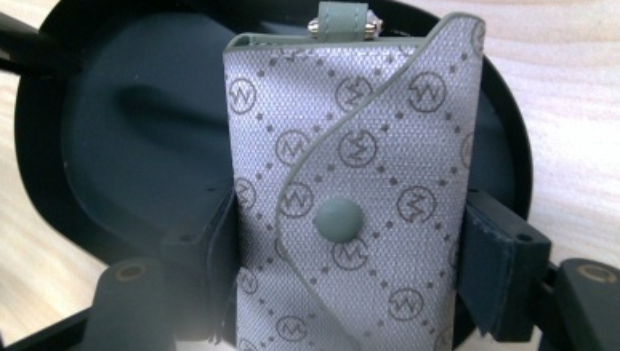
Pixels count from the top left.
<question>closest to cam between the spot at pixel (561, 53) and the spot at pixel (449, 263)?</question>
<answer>The spot at pixel (449, 263)</answer>
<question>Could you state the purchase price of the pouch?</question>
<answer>The price of the pouch cannot be determined from the photo.</answer>
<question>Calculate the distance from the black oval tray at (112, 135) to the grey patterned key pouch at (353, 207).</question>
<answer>20.6 cm</answer>
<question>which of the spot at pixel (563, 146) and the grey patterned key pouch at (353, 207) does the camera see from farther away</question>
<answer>The spot at pixel (563, 146)</answer>
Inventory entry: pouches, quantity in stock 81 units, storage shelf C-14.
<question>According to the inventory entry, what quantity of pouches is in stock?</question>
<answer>81 units.</answer>
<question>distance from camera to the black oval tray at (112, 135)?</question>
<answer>22.6 cm</answer>
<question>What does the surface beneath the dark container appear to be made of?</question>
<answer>It appears to be made of light-coloured wood or a wood-effect laminate.</answer>
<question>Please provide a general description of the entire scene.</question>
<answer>A grey pouch with a repeating circular monogram pattern and a round green snap button is positioned between the two dark jaws of a gripper. Behind it is a dark container with rounded ends, resting on a pale surface with a wood-like grain.</answer>
